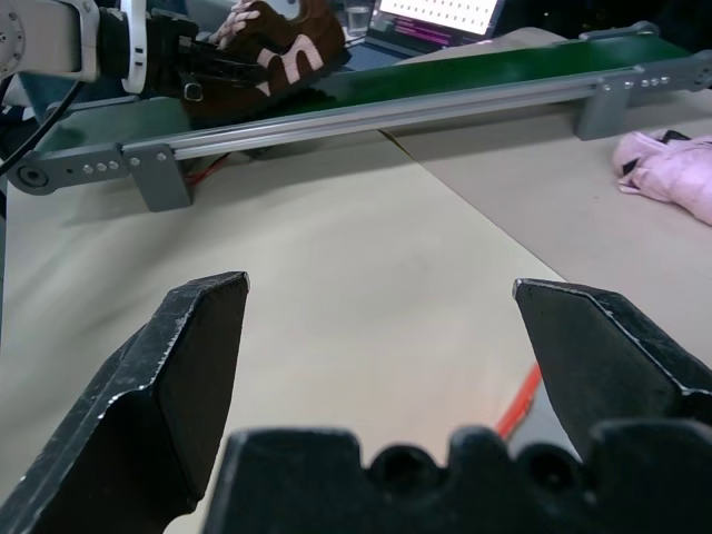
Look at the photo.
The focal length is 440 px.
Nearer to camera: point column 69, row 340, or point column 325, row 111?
Between point column 69, row 340 and point column 325, row 111, the one more in the foreground is point column 69, row 340.

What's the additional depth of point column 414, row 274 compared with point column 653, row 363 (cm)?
From the camera, point column 414, row 274 is more distant than point column 653, row 363 by 27.8 cm.

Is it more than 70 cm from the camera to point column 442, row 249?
no

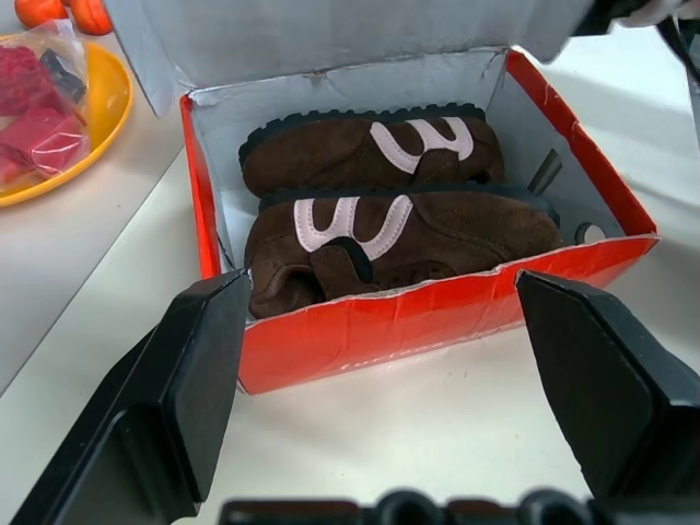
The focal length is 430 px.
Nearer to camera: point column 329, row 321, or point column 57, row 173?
Between point column 329, row 321 and point column 57, row 173, the one more in the foreground is point column 329, row 321.

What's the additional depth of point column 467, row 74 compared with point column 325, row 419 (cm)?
From the camera, point column 467, row 74 is more distant than point column 325, row 419 by 4.0 cm.

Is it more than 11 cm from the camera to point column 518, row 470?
yes

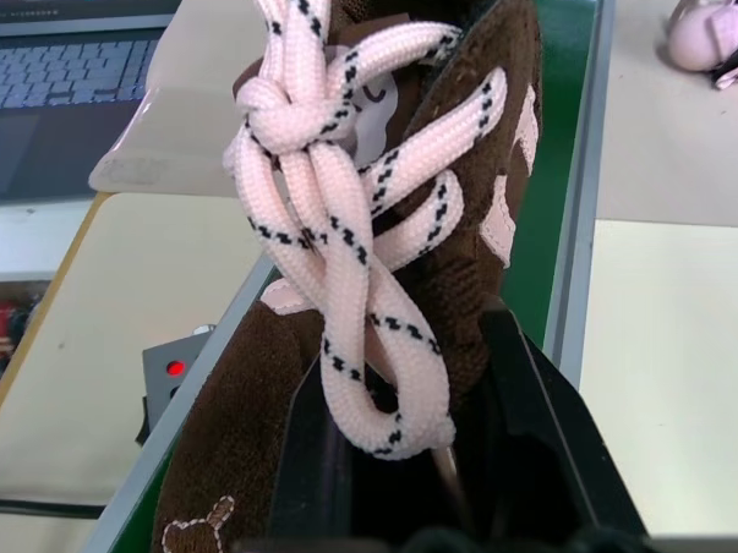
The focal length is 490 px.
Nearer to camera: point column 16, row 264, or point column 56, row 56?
Between point column 16, row 264 and point column 56, row 56, the one more in the foreground is point column 16, row 264.

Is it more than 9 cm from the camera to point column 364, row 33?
no

